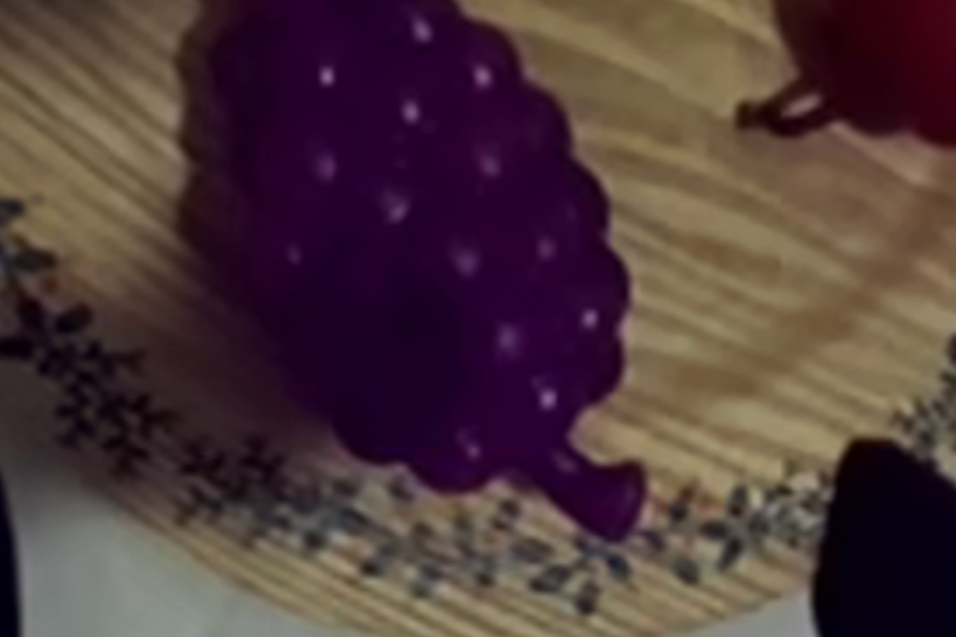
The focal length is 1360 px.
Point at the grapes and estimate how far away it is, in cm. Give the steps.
Location: (425, 215)
Endpoints: (263, 336), (566, 116)
Apparent size = √((566 - 263)² + (336 - 116)²) = 374 px
Real size ≈ 6.8 cm
Distance = focal length × real size / apparent size = 1360 × 6.8 / 374 = 24.7 cm
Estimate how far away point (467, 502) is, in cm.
28.7
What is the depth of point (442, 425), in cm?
24.4
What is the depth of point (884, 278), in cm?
30.5
